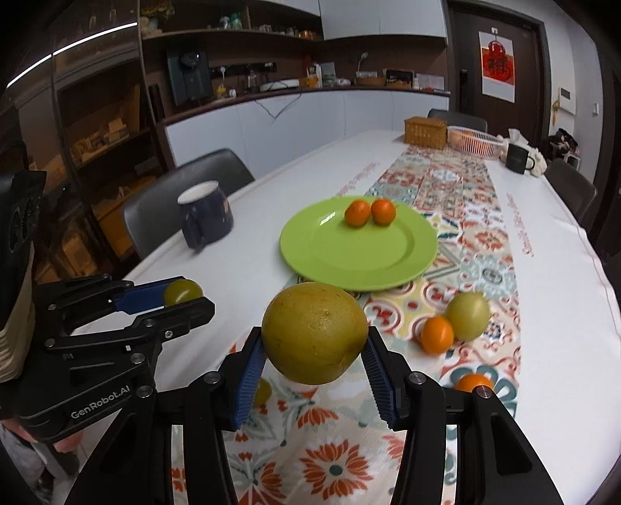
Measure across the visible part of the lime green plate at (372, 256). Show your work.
Real size ≈ 21.4 cm
Opposite edges: (279, 241), (437, 246)
Size in pixels = sqrt((437 - 279)^2 + (246 - 241)^2) = 158 px
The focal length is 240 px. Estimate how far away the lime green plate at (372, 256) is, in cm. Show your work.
Depth = focal length * real size / size in pixels = 240 * 21.4 / 158 = 32.5 cm
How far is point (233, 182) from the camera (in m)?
0.585
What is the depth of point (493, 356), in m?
0.182
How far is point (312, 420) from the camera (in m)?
0.170
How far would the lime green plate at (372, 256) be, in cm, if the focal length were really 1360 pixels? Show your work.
Depth = focal length * real size / size in pixels = 1360 * 21.4 / 158 = 184.2 cm
